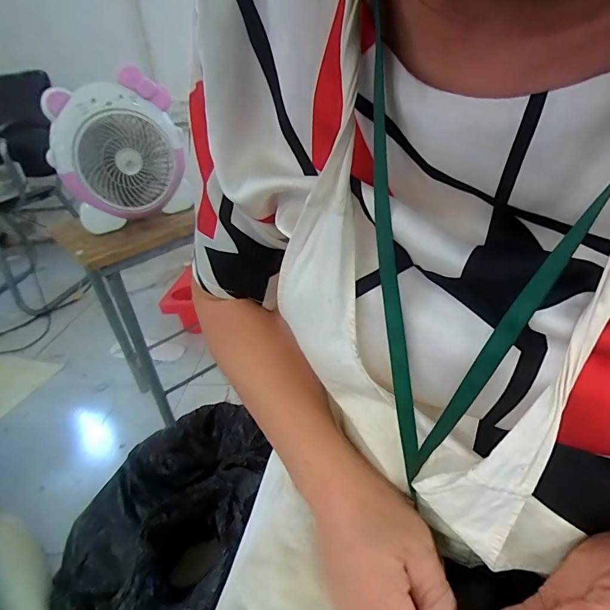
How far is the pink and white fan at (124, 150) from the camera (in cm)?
83.9
